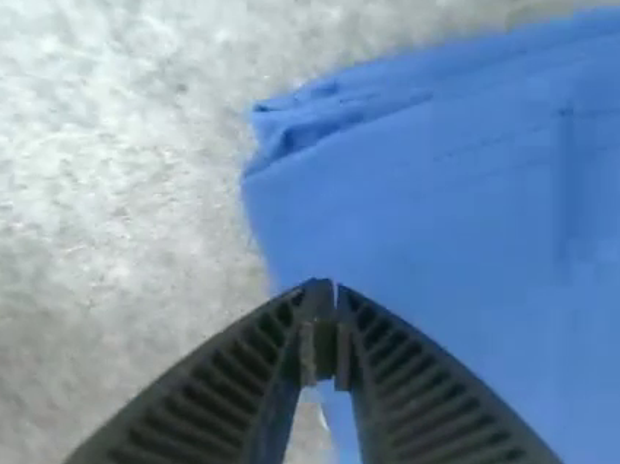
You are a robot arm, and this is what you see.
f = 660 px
Let me know the depth of the spot at [184, 397]. (in cm) Number only. -> 9.8
How much distance separates the camera from the spot at [251, 28] in cm? Number only. -> 14.5
Quick one: depth of the spot at [276, 172] in cm? Number only. -> 15.3
Which sits further from the lens, the spot at [260, 339] or the spot at [452, 270]? -> spot at [452, 270]
